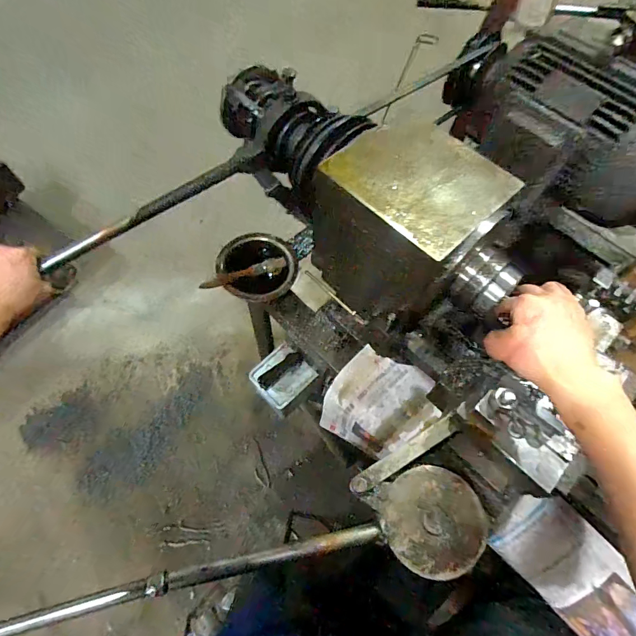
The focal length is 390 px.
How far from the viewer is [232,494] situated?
1208 mm

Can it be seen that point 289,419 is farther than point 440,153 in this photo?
Yes

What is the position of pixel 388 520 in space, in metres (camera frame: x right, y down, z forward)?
(0.071, 0.204, 0.388)

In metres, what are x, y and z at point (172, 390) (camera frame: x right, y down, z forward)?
(-0.529, 0.263, 1.403)

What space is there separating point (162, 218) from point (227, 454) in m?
0.969

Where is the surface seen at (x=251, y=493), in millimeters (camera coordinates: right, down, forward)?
(-206, 546, 1204)

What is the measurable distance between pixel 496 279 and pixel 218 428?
1137 mm

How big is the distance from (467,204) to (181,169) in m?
0.880

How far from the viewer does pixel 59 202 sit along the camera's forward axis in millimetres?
1013

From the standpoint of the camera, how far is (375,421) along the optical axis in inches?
24.32

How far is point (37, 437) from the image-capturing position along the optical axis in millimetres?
1286

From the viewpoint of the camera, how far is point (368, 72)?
1731 mm

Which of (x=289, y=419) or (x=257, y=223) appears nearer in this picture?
(x=289, y=419)

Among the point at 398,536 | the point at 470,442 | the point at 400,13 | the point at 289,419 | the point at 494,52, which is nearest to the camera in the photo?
the point at 398,536

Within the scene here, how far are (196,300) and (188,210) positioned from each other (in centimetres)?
40.1

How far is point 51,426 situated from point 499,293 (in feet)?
4.864

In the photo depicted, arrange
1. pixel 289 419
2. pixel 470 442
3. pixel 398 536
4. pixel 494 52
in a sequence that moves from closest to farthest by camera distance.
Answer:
1. pixel 398 536
2. pixel 470 442
3. pixel 494 52
4. pixel 289 419

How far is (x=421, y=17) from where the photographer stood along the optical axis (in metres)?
1.586

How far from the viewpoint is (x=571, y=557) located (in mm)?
506

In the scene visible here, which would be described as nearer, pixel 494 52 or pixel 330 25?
pixel 494 52

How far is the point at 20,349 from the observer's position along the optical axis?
1398mm

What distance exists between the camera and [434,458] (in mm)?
435

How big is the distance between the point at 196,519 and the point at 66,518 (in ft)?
1.197
